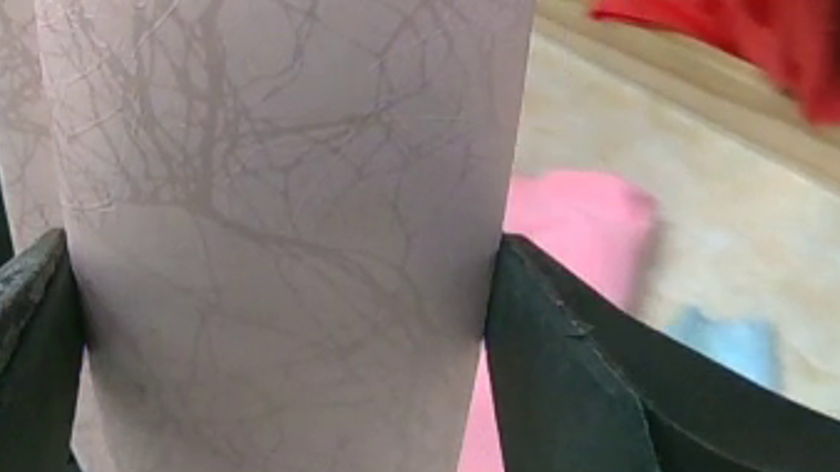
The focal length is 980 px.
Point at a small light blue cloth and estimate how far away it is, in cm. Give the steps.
Pixel: (741, 346)
Opposite edges: (684, 314), (779, 361)
Size in pixels = sqrt((779 - 684)**2 + (361 - 314)**2) = 106 px
Real size ~ 5.2 cm
Depth = focal length * real size / size in pixels = 980 * 5.2 / 106 = 48.1 cm
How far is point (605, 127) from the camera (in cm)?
65.3
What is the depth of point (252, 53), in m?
0.116
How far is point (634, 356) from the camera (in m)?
0.095
